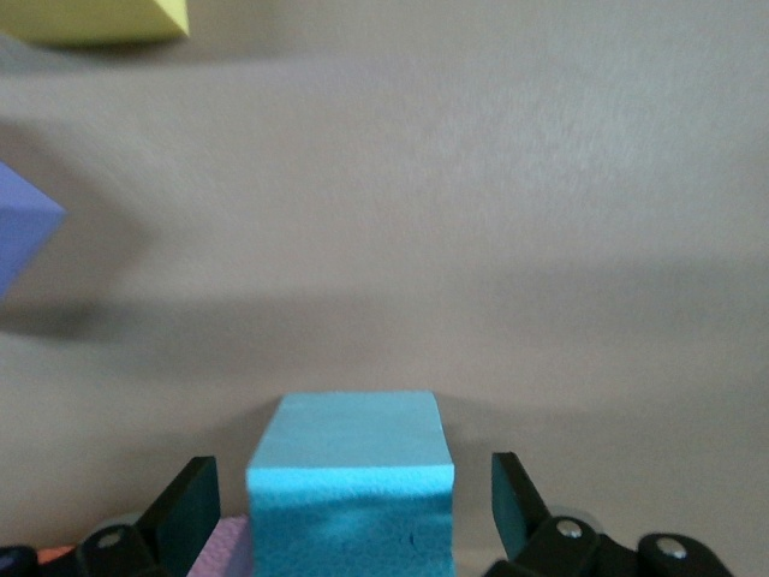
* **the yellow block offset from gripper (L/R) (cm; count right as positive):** -9.6
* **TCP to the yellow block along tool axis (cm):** 0.7
